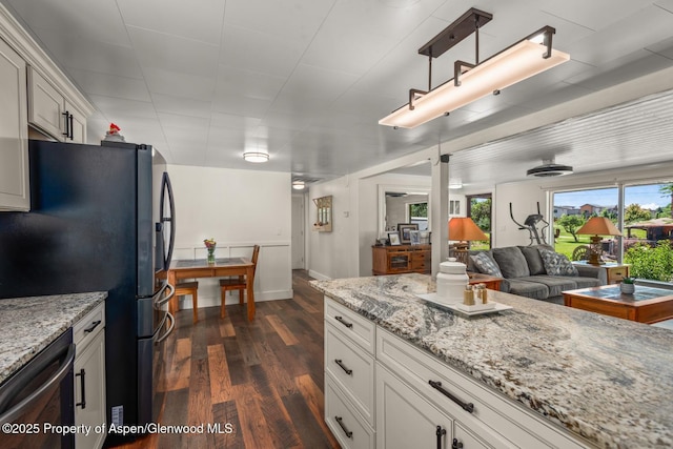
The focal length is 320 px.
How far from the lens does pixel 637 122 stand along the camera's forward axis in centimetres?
300

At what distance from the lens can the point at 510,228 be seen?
7.14 m

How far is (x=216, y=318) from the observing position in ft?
14.4

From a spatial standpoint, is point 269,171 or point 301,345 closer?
point 301,345

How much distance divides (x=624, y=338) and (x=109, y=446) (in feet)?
8.80

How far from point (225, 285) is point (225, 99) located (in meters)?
2.80

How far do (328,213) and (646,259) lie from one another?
5.72m

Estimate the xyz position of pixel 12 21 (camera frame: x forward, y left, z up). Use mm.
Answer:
(1424, 1457, 911)

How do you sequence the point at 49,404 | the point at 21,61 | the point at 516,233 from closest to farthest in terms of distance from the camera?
the point at 49,404
the point at 21,61
the point at 516,233

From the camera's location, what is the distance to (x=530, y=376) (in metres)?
0.85

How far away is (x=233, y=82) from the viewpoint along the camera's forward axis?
2.10 metres

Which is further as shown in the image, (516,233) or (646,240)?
(516,233)

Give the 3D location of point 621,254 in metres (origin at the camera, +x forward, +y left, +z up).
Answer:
(5.59, -5.03, -0.54)

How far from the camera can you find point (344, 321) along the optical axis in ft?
5.85

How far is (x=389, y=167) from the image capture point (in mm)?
4816

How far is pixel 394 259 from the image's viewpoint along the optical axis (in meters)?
5.93

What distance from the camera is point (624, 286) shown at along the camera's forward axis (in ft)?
10.8

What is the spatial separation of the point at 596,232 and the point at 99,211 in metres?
5.90

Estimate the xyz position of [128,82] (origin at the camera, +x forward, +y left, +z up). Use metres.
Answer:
(2.08, 1.36, 0.93)

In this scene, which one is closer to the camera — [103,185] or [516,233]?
[103,185]

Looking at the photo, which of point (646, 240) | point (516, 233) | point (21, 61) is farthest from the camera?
point (516, 233)

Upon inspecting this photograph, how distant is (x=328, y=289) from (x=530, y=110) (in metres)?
2.25

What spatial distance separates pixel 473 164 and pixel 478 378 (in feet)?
15.8
